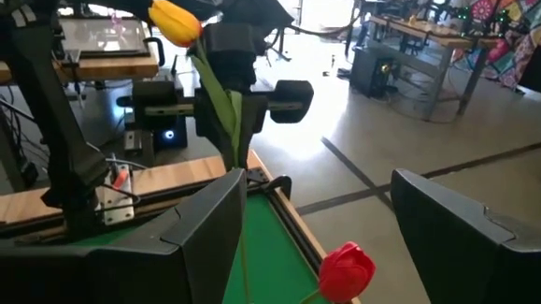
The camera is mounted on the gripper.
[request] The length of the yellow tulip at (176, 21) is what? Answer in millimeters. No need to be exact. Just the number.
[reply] 50
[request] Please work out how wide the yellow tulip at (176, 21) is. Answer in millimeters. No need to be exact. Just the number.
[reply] 30
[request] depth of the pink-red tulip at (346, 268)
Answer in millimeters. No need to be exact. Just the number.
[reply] 200
